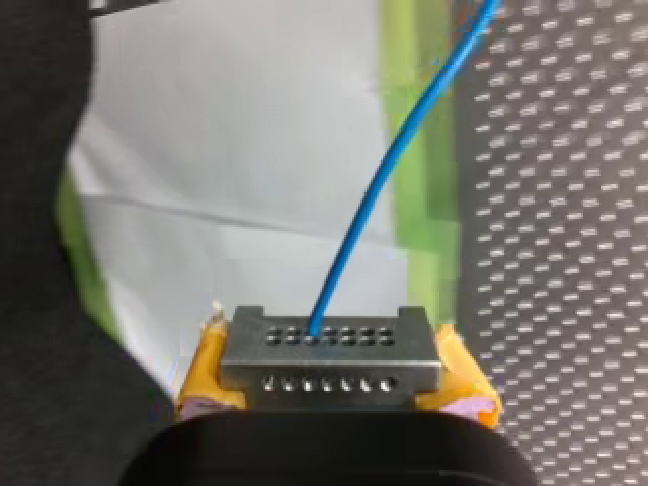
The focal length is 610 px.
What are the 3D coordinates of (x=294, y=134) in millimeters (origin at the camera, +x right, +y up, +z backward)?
(-24, 87, -494)

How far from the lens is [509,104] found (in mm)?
401

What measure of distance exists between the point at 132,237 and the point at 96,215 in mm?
52

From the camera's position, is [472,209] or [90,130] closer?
[472,209]

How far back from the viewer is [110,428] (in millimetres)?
676

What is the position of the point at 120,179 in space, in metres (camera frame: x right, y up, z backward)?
(-0.206, 0.065, -0.620)

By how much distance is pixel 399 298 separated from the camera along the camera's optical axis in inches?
19.81

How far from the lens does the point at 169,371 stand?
2.366ft

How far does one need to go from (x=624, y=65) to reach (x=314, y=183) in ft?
0.78

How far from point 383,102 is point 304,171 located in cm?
9.3

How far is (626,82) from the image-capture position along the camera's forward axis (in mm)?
364

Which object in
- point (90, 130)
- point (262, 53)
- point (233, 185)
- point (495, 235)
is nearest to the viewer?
point (495, 235)

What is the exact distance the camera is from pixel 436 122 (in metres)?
0.43

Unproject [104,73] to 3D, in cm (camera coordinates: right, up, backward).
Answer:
(-20.5, 15.7, -57.3)

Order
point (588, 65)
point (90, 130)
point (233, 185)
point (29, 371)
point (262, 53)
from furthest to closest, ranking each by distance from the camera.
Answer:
point (29, 371)
point (90, 130)
point (233, 185)
point (262, 53)
point (588, 65)

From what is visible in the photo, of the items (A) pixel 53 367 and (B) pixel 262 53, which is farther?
(A) pixel 53 367

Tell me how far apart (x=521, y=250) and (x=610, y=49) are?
0.463 feet

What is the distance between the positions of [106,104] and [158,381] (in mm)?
339

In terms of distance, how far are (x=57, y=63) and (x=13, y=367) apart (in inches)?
12.62

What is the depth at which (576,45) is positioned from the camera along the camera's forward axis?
37.0cm

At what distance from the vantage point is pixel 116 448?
2.193ft

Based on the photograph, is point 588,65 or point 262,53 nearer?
point 588,65

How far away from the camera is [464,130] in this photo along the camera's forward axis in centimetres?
42.2
